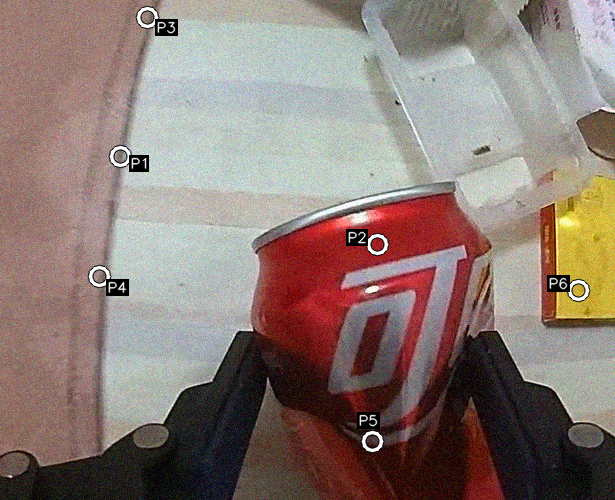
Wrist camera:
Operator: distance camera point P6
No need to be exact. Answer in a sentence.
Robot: Its depth is about 155 millimeters.
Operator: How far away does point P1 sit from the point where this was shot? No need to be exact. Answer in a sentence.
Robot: It's about 165 millimeters away.
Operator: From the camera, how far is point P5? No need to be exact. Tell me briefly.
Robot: Somewhere near 96 millimeters.
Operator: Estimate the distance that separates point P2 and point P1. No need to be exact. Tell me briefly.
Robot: roughly 113 millimeters
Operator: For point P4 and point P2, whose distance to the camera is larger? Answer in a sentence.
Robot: Point P4, it's more distant.
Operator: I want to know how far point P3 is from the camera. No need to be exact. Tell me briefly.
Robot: Approximately 174 millimeters.
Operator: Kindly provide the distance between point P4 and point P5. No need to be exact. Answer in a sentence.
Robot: My estimate is 109 millimeters.
